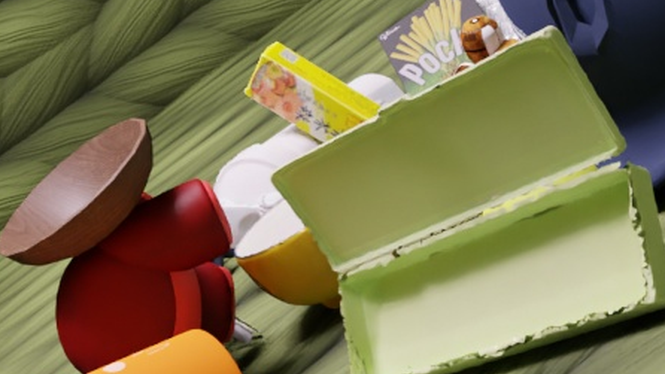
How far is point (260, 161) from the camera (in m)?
1.042
